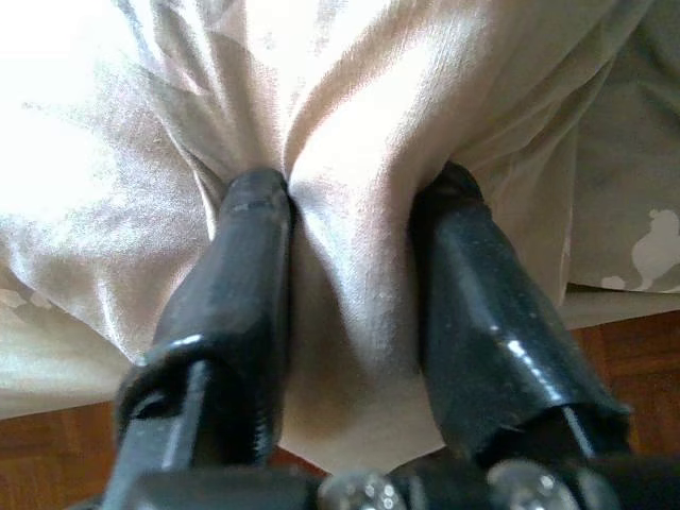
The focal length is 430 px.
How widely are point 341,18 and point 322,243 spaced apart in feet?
0.12

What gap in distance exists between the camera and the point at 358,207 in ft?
0.22

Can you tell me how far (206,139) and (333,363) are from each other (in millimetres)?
53

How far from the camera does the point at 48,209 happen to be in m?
0.10

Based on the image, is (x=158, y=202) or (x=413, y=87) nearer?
(x=413, y=87)

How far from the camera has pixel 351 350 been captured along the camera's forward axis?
71 millimetres

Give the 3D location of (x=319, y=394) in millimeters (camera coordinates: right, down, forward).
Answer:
(-4, 26, 76)

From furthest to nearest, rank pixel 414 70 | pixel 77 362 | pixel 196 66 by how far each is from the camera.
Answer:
pixel 77 362
pixel 196 66
pixel 414 70

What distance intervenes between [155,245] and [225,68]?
0.04 m

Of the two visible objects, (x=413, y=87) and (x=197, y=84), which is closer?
(x=413, y=87)

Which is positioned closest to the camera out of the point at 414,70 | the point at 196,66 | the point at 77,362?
the point at 414,70

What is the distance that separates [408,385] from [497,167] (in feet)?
0.20

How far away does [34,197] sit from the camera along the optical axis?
0.10 metres

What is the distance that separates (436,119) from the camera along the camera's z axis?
0.06 meters

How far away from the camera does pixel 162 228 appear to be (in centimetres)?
9.9

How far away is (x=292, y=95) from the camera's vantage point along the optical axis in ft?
0.27

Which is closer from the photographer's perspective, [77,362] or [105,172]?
[105,172]

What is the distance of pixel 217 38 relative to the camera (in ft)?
0.28

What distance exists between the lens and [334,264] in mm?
71

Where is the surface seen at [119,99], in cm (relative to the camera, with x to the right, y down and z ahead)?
(-5.0, -3.4, 9.6)

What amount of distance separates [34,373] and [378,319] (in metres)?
0.22

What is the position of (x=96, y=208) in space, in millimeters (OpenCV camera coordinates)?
(-56, -9, 98)

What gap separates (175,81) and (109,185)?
0.096ft
